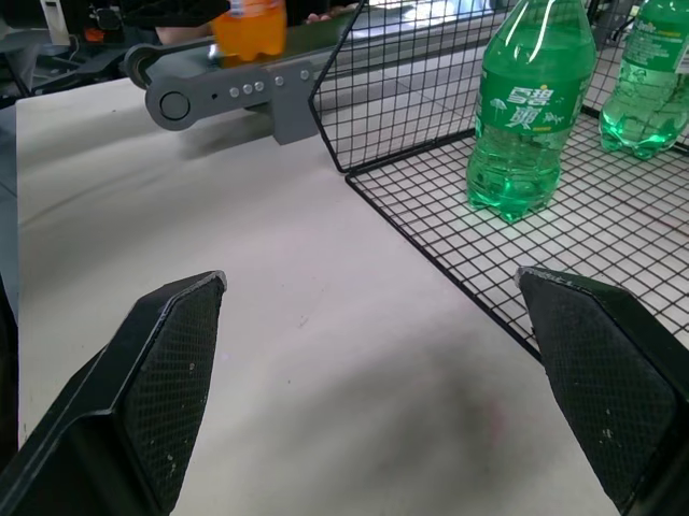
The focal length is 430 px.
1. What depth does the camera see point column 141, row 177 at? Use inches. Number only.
14.1
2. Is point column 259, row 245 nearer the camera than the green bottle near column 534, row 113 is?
no
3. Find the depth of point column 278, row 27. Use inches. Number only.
13.9
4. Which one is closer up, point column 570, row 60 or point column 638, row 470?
point column 638, row 470
